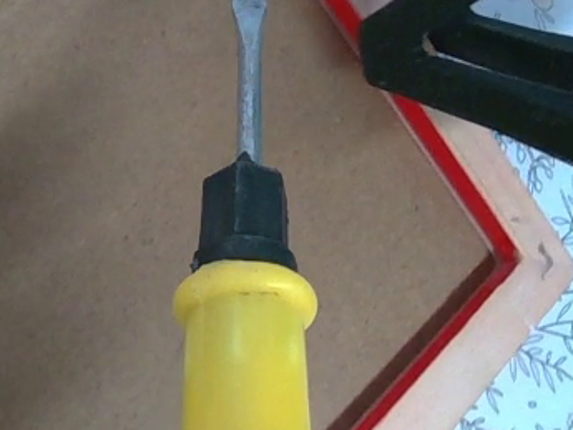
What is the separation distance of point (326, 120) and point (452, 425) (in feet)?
0.267

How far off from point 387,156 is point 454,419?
68mm

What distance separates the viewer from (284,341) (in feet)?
0.292

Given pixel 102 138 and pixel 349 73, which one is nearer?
pixel 102 138

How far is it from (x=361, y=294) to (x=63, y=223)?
0.074 meters

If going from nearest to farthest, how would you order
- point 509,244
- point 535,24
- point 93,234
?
point 93,234, point 509,244, point 535,24

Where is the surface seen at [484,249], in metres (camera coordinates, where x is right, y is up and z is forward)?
(0.053, -0.010, 0.200)

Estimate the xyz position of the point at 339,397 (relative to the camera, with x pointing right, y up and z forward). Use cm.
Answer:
(1.2, -4.4, 17.1)

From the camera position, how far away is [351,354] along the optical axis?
0.175 meters

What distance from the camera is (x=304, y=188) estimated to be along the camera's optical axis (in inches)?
6.93

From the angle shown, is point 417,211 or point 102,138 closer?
point 102,138

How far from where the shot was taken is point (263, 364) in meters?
0.086

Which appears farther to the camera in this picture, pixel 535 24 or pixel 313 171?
pixel 535 24

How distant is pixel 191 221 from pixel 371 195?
5.0 centimetres

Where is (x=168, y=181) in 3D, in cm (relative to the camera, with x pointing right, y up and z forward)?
(-2.6, 0.7, 15.9)

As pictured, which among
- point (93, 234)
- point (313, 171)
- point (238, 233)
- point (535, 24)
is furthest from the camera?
point (535, 24)

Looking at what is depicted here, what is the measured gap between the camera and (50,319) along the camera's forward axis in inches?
5.57

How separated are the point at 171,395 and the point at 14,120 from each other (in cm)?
6.7

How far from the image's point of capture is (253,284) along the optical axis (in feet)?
0.296

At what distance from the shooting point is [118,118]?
15.6 centimetres

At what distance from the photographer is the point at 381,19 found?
0.534ft

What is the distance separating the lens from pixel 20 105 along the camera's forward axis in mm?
146
